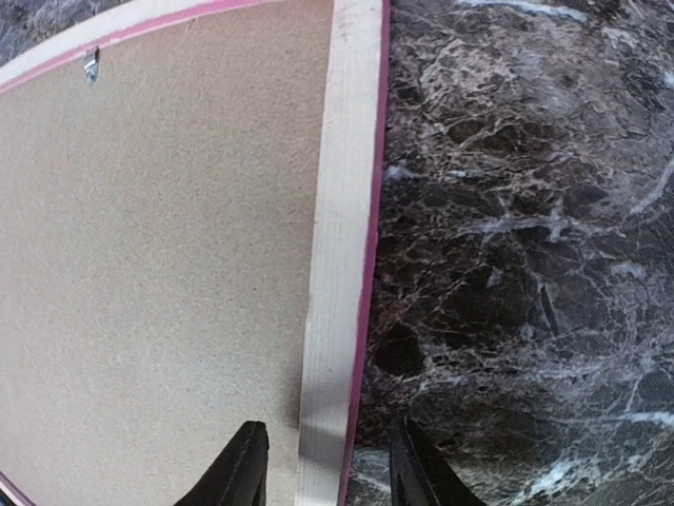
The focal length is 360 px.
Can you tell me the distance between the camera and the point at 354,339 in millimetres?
101

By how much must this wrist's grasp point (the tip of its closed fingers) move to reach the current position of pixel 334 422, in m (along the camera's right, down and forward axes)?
(0.002, 0.000, 0.009)

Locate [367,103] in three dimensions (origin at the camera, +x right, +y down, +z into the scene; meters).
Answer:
(0.011, -0.044, 0.099)

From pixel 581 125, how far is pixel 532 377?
8.1cm

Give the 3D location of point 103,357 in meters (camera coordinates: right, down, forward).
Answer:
(-0.095, 0.044, 0.128)

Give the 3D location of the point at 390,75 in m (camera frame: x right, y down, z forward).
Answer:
(0.020, -0.057, 0.104)

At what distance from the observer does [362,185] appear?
0.326 feet

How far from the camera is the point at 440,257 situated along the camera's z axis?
104 mm

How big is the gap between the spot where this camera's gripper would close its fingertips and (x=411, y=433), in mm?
25

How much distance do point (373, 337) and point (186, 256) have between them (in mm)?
68

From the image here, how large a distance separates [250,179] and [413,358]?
76 mm

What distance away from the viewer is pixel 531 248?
0.096 metres

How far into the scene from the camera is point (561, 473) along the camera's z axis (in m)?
0.094

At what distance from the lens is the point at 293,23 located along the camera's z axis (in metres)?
0.106

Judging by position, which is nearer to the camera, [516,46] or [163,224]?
[516,46]

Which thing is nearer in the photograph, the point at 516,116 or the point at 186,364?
the point at 516,116

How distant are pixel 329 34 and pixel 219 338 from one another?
0.352 ft

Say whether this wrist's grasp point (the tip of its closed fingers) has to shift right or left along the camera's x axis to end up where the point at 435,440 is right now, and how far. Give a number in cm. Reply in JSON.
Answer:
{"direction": "right", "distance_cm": 3.6}

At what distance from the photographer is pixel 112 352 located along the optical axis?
12.7cm

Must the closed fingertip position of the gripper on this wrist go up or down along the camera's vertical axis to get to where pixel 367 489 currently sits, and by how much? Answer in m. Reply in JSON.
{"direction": "down", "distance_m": 0.034}

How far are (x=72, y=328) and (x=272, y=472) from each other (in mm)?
107

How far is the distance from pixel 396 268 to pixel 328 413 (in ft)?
0.161

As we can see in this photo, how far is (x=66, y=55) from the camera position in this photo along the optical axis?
0.128m

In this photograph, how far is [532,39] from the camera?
3.59 inches
